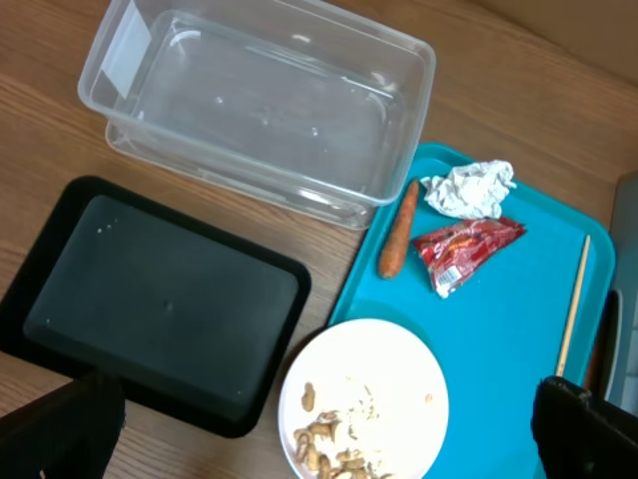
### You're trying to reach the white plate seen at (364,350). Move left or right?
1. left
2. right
2

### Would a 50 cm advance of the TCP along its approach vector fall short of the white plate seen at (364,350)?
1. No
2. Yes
1

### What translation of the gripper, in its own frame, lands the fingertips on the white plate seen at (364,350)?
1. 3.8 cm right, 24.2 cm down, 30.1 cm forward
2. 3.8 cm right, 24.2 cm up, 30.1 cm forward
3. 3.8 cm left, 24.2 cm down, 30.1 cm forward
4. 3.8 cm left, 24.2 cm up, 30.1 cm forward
1

